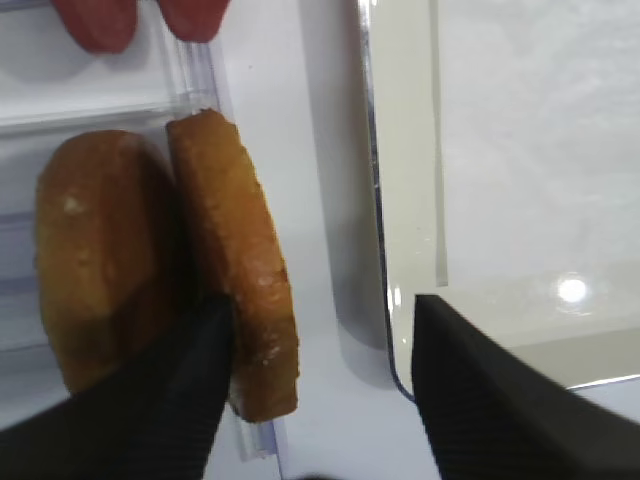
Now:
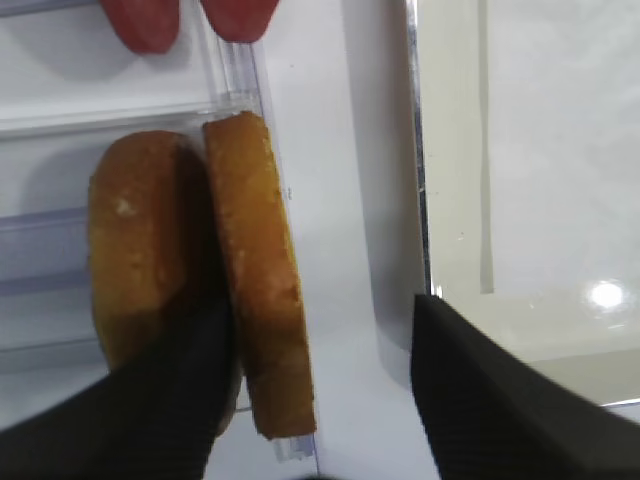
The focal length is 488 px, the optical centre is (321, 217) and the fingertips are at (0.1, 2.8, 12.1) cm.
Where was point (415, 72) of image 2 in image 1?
[368, 72]
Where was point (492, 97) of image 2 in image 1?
[444, 96]
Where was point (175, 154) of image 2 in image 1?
[125, 153]
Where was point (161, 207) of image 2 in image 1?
[111, 205]
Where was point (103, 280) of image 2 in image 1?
[50, 279]
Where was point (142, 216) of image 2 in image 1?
[90, 213]
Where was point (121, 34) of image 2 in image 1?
[73, 33]
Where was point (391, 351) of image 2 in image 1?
[355, 350]
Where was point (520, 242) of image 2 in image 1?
[473, 235]
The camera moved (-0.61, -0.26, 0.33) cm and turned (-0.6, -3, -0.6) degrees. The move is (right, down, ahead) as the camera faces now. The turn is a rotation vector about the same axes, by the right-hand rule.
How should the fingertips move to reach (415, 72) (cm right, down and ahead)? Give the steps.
Match in image 1: (368, 72)
Lens distortion: small
With the camera's turn undone = (368, 72) rotated by (0.6, 3, 0.6) degrees = (396, 66)
Parallax in x = 396 − 415 = -19 px
Pixels from centre = 396 − 321 = 75 px
Depth = (focal length × move right − pixels from centre × move ahead) / parallax = (488 × (-0.61) − 75 × 0.33) / (-19) = (-297.68 − 24.75) / (-19) = -322.43 / (-19) = 17.0 cm
Right of the camera = (x − centre x) × depth / focal length = (415 − 321) × 17.0 / 488 = 3.3 cm
Down from the camera = (y − centre y) × depth / focal length = (72 − 217) × 17.0 / 488 = -5.1 cm
Offset = (right, down, depth) − fingertips = (3.3, -5.1, 17.0) − (0.1, 2.8, 12.1) = (3.2, -7.9, 4.9) cm
If I closed now, would that point be between the fingertips? no
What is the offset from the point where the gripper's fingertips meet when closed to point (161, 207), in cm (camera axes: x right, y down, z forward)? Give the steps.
Match in image 1: (111, 205)
Lens distortion: small
With the camera's turn undone = (111, 205) rotated by (0.6, 3, 0.6) degrees = (141, 198)
Parallax in x = 141 − 161 = -20 px
Pixels from centre = 141 − 321 = -180 px
Depth = (focal length × move right − pixels from centre × move ahead) / parallax = (488 × (-0.61) − (-180) × 0.33) / (-20) = (-297.68 − (-59.4)) / (-20) = -238.28 / (-20) = 11.9 cm
Right of the camera = (x − centre x) × depth / focal length = (161 − 321) × 11.9 / 488 = -3.9 cm
Down from the camera = (y − centre y) × depth / focal length = (207 − 217) × 11.9 / 488 = -0.2 cm
Offset = (right, down, depth) − fingertips = (-3.9, -0.2, 11.9) − (0.1, 2.8, 12.1) = (-4.0, -3.0, -0.2) cm
If I closed now, would that point be between the fingertips? no
